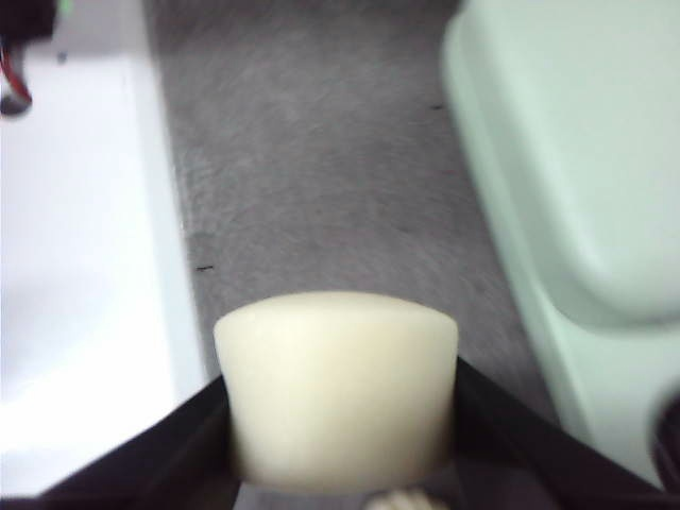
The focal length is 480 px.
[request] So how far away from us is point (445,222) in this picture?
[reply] Roughly 247 millimetres from the viewpoint.
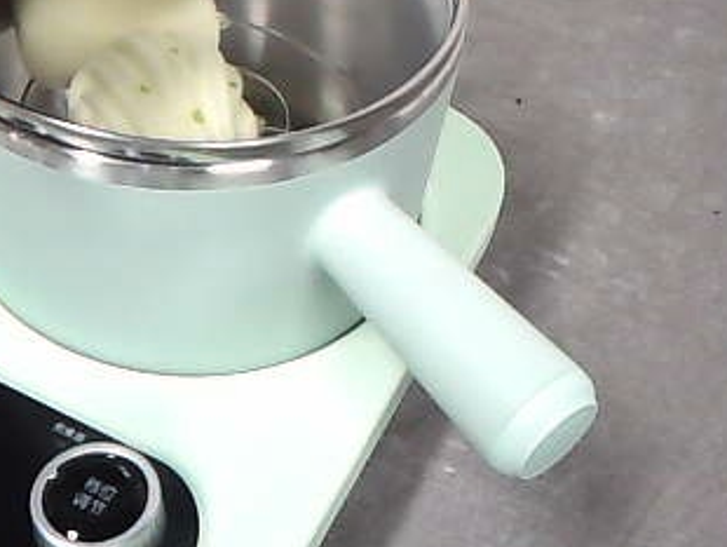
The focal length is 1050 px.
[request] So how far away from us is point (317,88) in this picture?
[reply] Roughly 360 millimetres from the viewpoint.
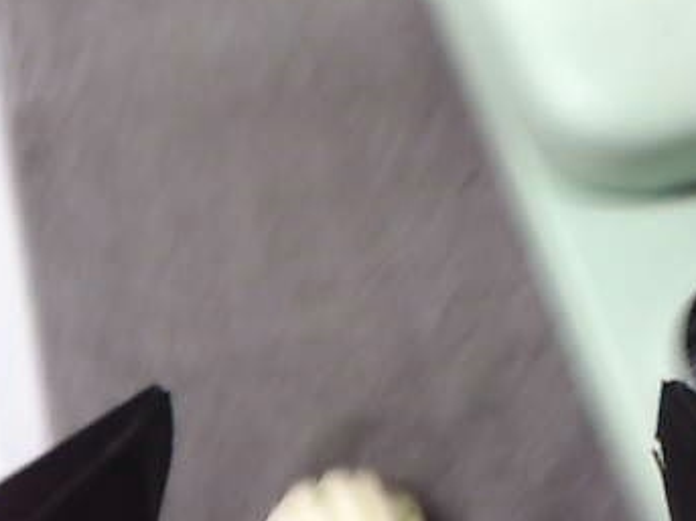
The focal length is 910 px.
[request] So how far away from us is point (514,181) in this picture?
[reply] Roughly 241 millimetres from the viewpoint.
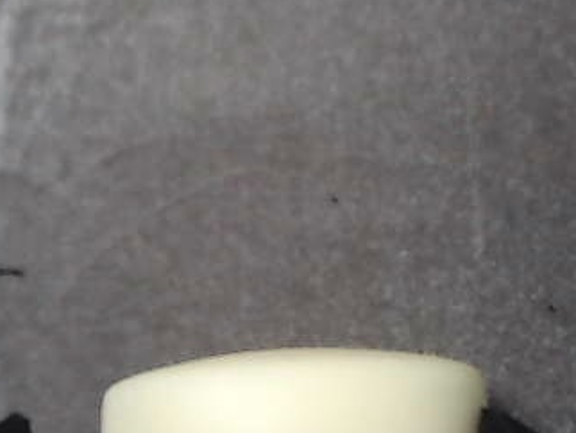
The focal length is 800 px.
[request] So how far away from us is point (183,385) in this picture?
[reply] Roughly 107 millimetres from the viewpoint.
